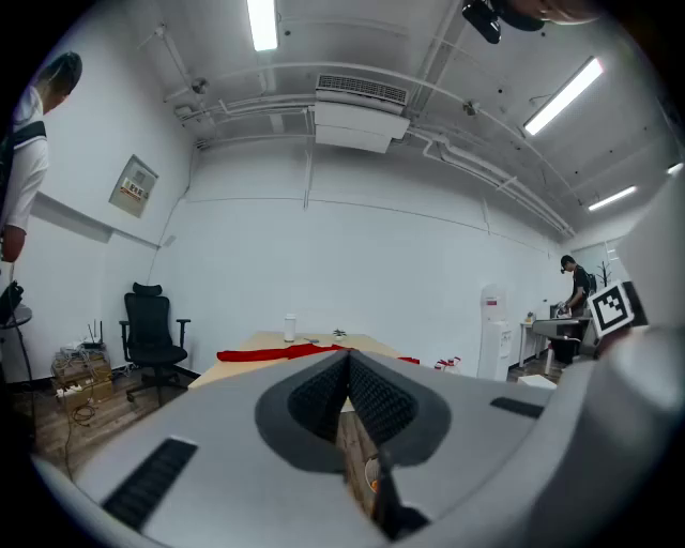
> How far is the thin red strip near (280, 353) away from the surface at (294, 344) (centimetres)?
approx. 23 centimeters
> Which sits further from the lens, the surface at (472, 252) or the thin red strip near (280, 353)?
the surface at (472, 252)
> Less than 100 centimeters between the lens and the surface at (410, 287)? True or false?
false
